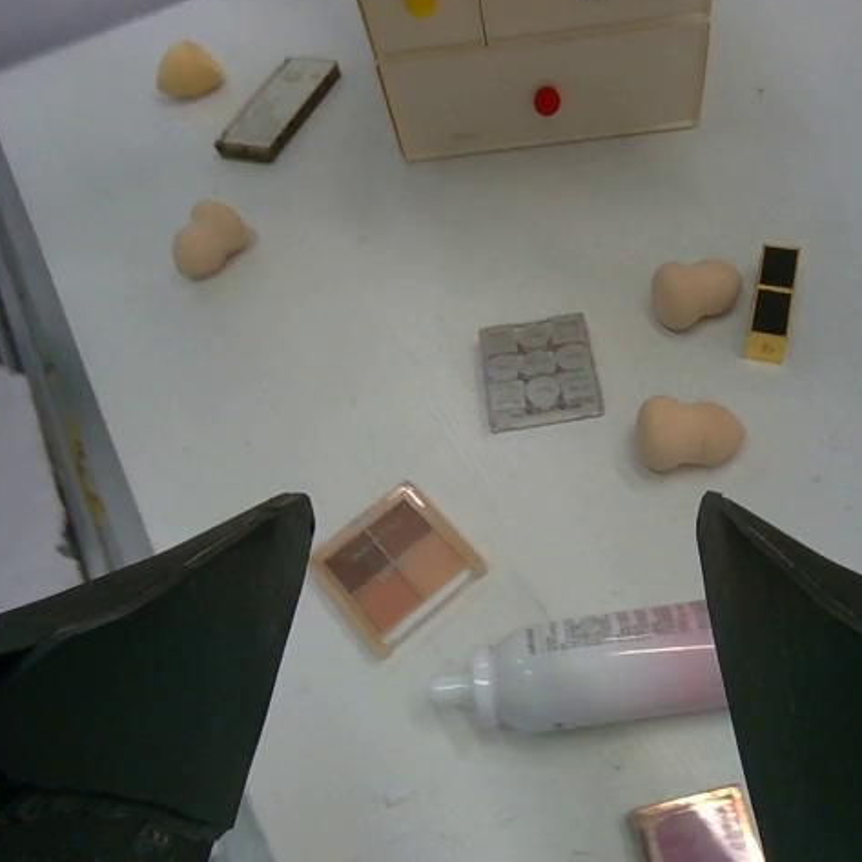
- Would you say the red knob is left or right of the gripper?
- Right.
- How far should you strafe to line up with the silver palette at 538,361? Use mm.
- 8 millimeters to the right.
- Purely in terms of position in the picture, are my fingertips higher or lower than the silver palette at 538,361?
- Lower.
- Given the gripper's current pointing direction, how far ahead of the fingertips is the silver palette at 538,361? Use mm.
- 215 millimeters.
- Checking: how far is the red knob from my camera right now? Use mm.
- 510 millimeters.
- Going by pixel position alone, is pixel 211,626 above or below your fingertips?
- Below.
